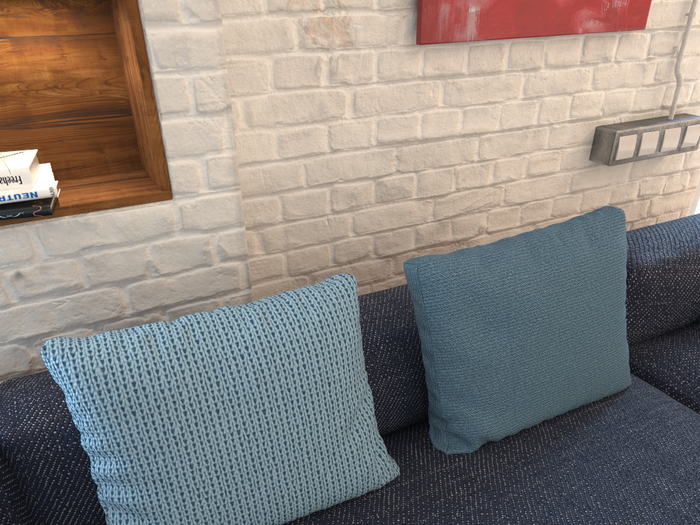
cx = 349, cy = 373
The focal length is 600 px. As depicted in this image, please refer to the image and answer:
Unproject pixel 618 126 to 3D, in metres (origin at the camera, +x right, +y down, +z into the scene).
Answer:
(0.81, -0.74, 1.79)

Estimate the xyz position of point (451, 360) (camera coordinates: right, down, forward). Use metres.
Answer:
(0.20, -0.03, 1.16)

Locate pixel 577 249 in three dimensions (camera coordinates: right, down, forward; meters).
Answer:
(0.46, -0.25, 1.21)

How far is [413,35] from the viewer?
4.58ft

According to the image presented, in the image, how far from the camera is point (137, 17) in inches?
38.8

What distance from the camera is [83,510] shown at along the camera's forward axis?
3.50 ft

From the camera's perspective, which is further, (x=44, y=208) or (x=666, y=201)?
(x=666, y=201)

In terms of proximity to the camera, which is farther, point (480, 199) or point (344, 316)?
point (480, 199)

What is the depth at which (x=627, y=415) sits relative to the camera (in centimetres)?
132

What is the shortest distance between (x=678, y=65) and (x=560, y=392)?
123 centimetres

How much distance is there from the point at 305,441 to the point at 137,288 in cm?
50

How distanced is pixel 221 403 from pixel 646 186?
177 centimetres

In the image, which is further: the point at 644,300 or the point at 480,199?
the point at 480,199

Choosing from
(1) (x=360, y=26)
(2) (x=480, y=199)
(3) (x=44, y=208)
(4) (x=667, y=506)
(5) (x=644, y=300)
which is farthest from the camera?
(2) (x=480, y=199)

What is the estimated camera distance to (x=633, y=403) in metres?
1.36

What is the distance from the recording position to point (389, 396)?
4.15 feet

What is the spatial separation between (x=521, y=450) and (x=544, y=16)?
1096mm

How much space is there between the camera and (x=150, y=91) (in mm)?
1048

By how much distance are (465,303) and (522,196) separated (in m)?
0.84

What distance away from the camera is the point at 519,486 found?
114cm

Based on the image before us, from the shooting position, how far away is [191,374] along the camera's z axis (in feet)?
3.02

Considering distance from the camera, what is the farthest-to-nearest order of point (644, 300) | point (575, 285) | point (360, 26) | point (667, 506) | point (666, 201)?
point (666, 201) → point (644, 300) → point (360, 26) → point (575, 285) → point (667, 506)

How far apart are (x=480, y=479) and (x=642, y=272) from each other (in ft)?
2.52
